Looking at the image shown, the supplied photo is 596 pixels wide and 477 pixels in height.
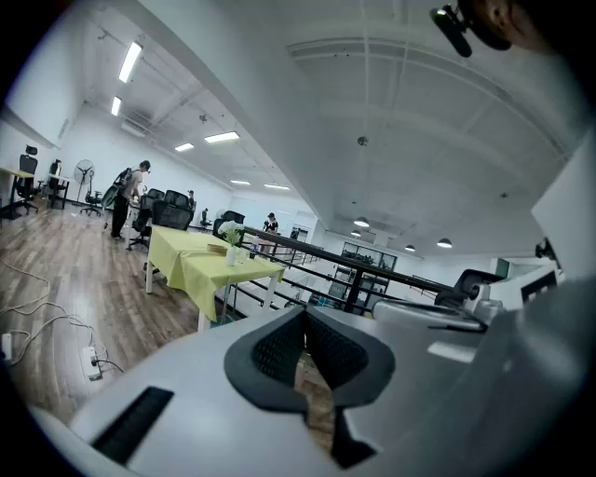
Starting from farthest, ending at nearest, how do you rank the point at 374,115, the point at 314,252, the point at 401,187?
the point at 401,187
the point at 374,115
the point at 314,252

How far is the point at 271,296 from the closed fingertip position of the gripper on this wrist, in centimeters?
133.6

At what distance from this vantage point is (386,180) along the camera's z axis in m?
3.465

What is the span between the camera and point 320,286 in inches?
287.41

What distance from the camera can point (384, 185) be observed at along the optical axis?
3737 millimetres

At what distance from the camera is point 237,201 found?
6545mm

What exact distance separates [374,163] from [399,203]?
2211 millimetres

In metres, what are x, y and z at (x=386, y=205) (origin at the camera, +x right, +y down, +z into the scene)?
(3.287, -1.220, 4.782)

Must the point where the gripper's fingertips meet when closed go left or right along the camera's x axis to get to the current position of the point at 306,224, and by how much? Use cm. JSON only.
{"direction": "right", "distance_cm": 32.3}

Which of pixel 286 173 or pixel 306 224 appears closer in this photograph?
pixel 286 173

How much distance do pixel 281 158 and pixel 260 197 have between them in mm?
4785

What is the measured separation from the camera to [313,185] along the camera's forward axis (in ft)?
11.303

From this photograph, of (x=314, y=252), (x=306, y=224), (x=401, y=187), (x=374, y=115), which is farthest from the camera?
(x=306, y=224)

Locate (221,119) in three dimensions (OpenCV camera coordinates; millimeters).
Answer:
(-2104, -3183, 2841)

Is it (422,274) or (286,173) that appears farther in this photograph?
(422,274)

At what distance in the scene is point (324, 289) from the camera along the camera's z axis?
23.960 ft

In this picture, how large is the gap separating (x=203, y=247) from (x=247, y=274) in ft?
1.710

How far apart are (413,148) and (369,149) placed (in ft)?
3.121

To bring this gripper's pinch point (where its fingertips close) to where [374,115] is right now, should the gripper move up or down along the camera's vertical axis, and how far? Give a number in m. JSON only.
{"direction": "up", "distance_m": 2.201}

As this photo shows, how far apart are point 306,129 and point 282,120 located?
65.8 cm

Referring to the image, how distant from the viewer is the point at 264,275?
1.047 metres

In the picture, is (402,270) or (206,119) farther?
(402,270)

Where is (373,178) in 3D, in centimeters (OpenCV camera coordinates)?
(213.5, -169.6, 358.5)

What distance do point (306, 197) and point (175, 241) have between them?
3215 millimetres

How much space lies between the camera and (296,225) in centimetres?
613.4

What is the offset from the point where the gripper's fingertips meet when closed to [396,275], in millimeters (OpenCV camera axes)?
(878, 292, 1006)

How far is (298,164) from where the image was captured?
2.472 m
